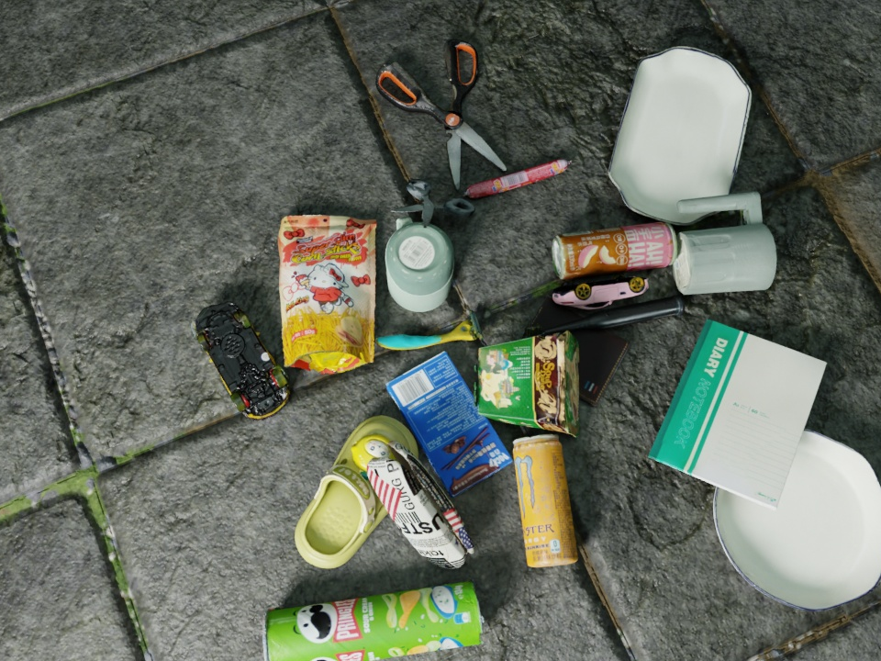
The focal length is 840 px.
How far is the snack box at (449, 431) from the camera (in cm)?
101.1
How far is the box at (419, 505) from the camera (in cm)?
93.8
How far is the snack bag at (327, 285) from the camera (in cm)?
104.4
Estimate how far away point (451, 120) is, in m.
1.13
